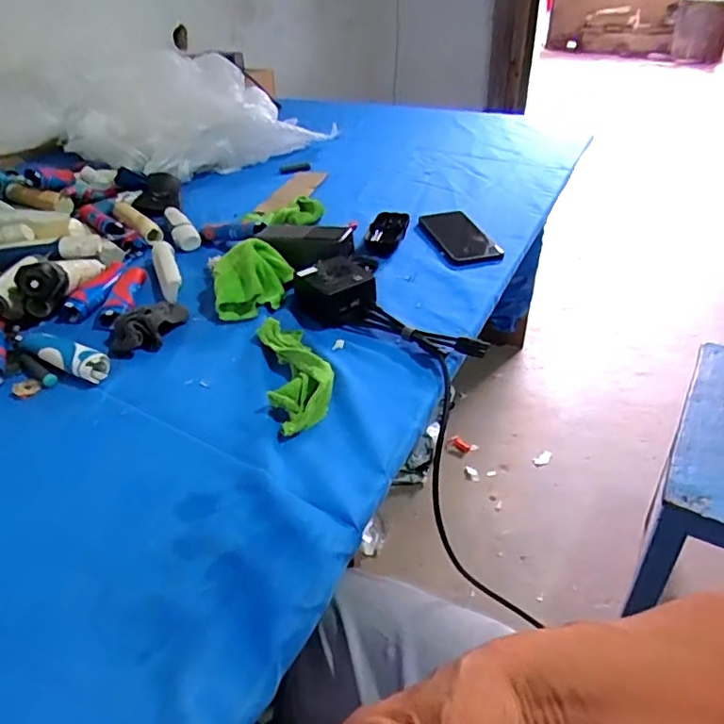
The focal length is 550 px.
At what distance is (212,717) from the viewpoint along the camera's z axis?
0.327 meters

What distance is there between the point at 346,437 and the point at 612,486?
36.00 inches

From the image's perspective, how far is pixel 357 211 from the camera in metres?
0.932

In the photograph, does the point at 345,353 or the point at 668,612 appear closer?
the point at 668,612

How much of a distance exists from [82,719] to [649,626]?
33.2cm

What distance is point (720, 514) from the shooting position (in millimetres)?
669

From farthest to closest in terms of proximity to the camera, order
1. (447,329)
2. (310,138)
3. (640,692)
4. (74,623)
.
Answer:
(310,138)
(447,329)
(74,623)
(640,692)

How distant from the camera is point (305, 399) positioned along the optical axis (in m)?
0.534

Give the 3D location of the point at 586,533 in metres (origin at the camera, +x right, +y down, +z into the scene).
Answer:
(0.459, 0.349, 1.131)

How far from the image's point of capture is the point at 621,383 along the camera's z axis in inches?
58.49

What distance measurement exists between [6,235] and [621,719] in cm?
82.3

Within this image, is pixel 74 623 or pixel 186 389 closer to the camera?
pixel 74 623

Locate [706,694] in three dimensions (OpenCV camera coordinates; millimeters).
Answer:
(181, 175, 292)

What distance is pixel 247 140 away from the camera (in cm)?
108.3

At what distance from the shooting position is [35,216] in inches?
31.72

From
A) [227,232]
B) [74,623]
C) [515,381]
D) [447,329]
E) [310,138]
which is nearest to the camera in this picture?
[74,623]

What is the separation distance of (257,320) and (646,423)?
1.115 m

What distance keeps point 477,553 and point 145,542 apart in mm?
848

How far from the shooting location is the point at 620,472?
1237 mm

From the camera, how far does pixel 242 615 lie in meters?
0.375

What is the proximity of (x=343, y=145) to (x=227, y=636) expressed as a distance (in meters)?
1.059

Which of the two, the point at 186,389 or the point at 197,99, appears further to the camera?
the point at 197,99

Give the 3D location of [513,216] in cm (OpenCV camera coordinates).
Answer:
(23.7, -22.8, 86.7)
